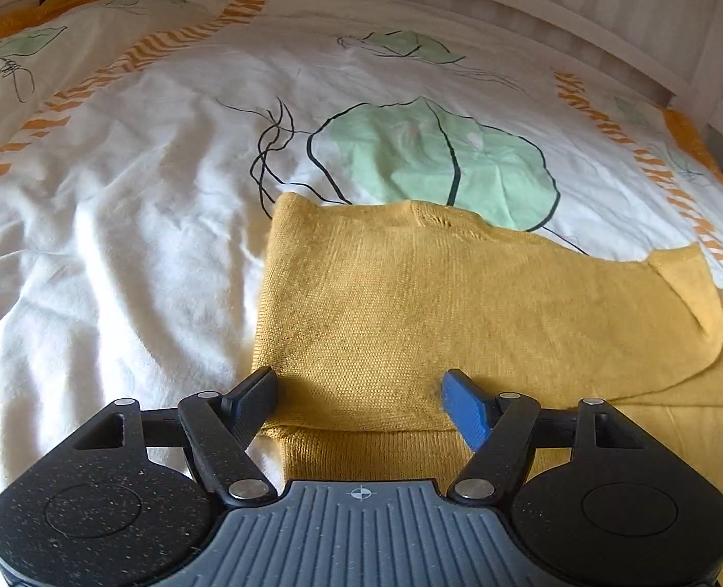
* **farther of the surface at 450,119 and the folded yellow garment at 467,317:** surface at 450,119
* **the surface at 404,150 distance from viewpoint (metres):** 0.32
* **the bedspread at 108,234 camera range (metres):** 0.17
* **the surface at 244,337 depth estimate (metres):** 0.16
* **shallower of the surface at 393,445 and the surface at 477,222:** surface at 393,445
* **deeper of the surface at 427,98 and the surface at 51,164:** surface at 427,98
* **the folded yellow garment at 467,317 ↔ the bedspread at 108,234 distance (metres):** 0.19
